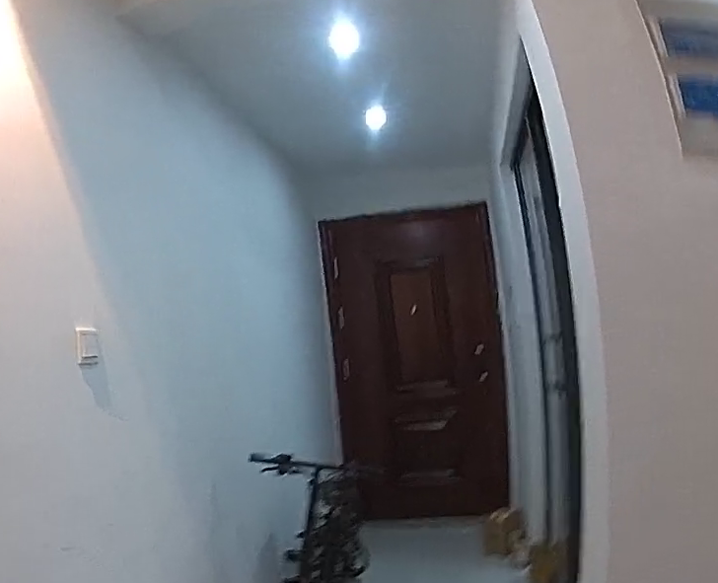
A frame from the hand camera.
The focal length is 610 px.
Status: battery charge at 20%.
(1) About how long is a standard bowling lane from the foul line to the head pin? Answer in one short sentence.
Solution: A bowling lane is about 18 metres (60 feet) from the foul line to the head pin.
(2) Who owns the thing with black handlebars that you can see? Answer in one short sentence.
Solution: I can't tell who owns it from the photo.
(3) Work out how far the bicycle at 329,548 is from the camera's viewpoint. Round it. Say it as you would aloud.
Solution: eight feet
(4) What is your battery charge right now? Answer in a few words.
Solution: 20%
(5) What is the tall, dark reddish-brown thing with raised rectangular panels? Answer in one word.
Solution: Door
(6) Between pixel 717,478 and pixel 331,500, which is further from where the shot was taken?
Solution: pixel 331,500
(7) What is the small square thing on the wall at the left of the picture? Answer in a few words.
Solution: A white light switch
